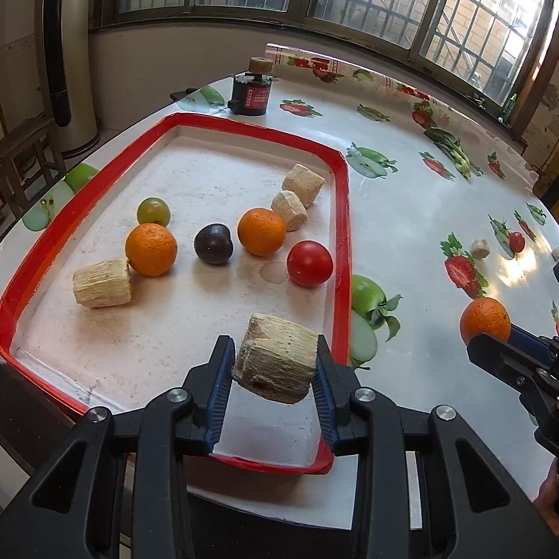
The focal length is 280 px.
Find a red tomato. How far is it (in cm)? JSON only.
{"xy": [310, 263], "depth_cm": 17.9}
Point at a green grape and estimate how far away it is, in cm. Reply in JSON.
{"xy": [153, 212], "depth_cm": 18.1}
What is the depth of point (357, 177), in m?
0.311
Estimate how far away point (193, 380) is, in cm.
8.9
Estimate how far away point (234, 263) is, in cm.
19.5
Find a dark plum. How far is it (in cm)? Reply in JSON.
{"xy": [213, 243], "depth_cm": 17.8}
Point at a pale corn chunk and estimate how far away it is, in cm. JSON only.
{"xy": [276, 364], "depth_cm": 9.9}
